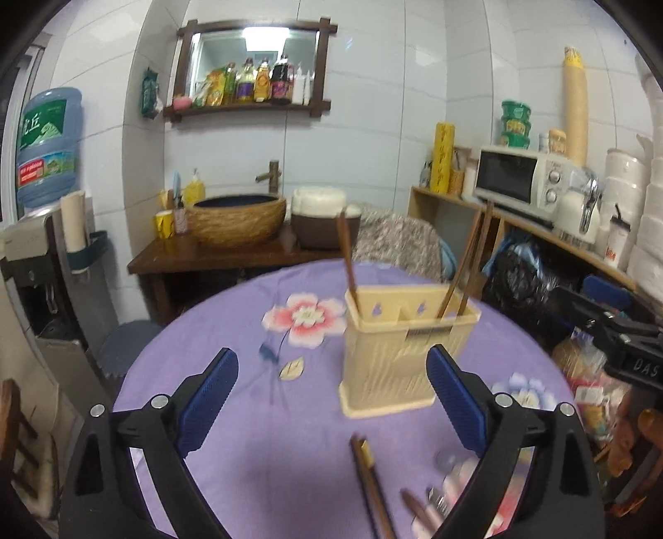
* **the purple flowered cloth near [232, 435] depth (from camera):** 9.7 inches
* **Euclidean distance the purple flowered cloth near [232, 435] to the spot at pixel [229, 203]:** 37.5 inches
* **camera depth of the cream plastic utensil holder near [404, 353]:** 9.6 inches
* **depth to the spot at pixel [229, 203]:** 38.9 inches
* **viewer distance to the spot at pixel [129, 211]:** 26.1 inches
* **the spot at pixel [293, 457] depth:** 9.2 inches
